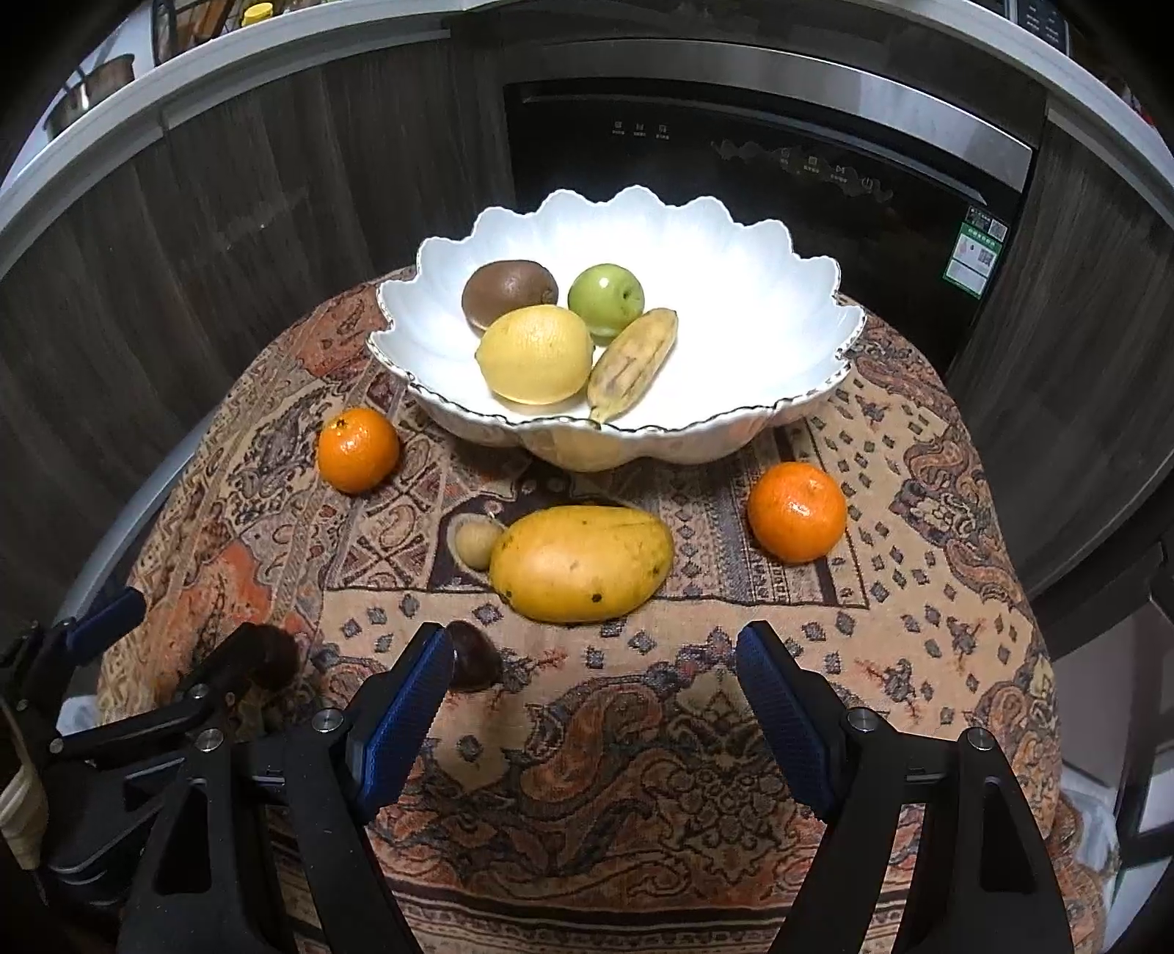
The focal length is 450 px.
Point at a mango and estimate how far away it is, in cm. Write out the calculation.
Location: (579, 561)
Endpoints: (489, 565), (672, 565)
Size in the image = 672 - 489 = 183 px
Real size: about 7.4 cm
Distance from the camera = focal length * real size / size in the image = 450 * 7.4 / 183 = 18.2 cm
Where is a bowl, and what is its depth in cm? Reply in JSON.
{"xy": [777, 293], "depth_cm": 26.7}
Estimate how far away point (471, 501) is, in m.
0.221
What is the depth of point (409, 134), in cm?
37.9
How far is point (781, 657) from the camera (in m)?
0.094
